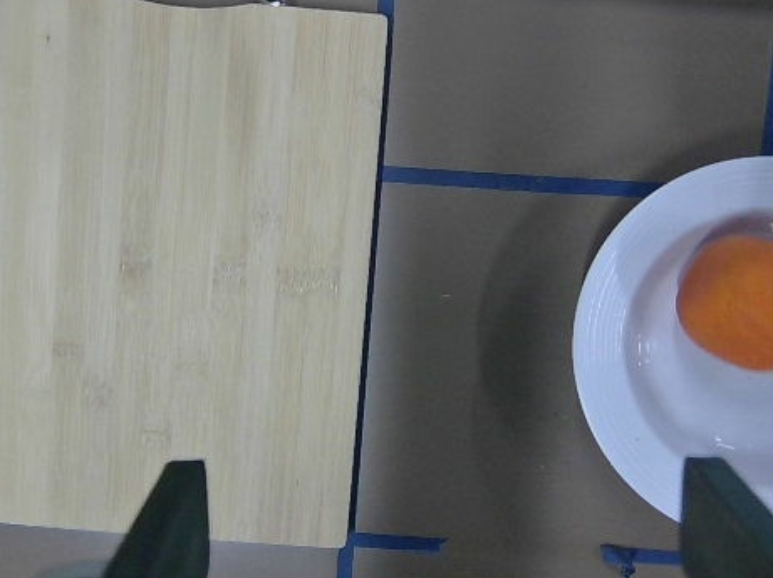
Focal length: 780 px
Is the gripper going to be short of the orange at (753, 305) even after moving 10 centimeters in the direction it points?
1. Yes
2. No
1
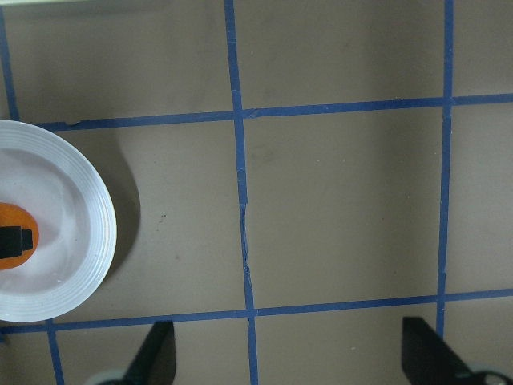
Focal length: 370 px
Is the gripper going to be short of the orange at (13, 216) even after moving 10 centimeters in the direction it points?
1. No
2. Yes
2
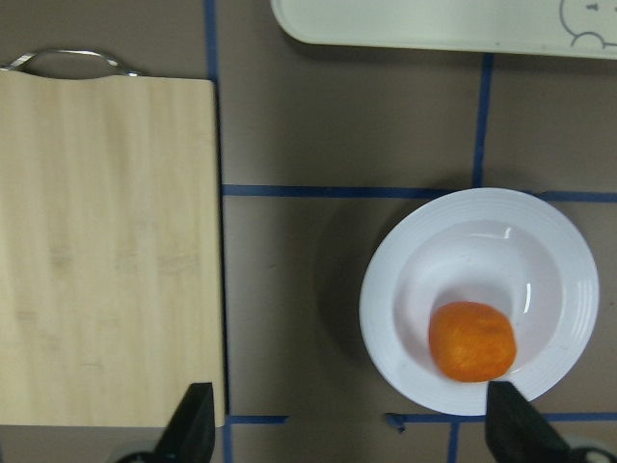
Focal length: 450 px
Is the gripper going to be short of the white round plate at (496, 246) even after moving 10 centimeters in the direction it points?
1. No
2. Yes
2
